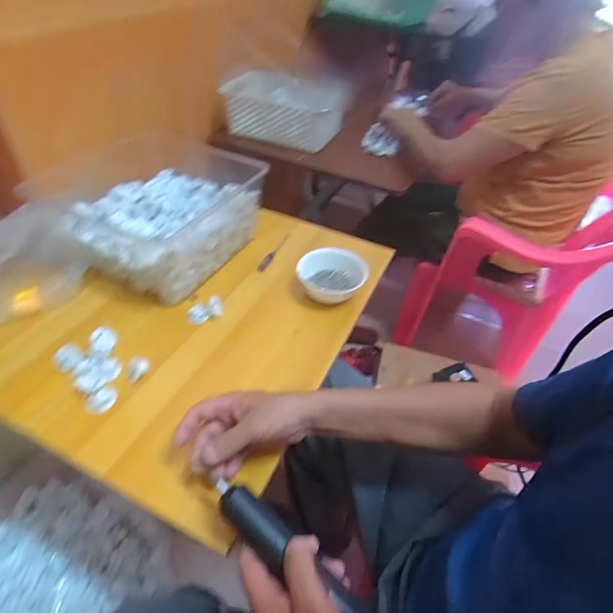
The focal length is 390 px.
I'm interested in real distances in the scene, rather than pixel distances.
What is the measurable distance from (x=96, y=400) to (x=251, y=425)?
0.228m

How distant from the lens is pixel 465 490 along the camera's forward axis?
54.1 centimetres

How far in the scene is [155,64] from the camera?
32.71 inches

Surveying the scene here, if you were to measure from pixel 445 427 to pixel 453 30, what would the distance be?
1.772 meters

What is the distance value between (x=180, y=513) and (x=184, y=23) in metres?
0.853

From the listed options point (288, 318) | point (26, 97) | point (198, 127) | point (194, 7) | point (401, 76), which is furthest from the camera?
point (401, 76)

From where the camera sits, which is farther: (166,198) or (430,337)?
(430,337)

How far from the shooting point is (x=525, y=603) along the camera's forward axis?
0.958 ft

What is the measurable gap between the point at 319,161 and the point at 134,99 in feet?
1.461

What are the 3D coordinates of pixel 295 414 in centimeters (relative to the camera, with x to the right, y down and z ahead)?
(-1.2, 11.7, 42.6)

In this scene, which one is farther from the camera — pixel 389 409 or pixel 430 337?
pixel 430 337

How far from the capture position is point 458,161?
844mm

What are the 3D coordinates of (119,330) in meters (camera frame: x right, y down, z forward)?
(-0.302, 0.039, 0.634)

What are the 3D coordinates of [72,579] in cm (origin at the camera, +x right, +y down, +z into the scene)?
(-45.0, 52.4, 75.3)

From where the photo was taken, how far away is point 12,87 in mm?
811

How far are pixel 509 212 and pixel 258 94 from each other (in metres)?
0.721

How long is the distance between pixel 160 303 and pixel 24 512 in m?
0.604

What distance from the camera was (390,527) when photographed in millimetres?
519

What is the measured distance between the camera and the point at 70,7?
2.312 ft

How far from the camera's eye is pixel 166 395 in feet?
1.765

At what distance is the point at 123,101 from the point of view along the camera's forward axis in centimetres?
88.3

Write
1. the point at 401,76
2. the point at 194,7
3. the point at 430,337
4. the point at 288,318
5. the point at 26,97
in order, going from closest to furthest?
1. the point at 288,318
2. the point at 194,7
3. the point at 26,97
4. the point at 430,337
5. the point at 401,76

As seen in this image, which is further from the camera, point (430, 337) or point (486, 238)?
point (430, 337)
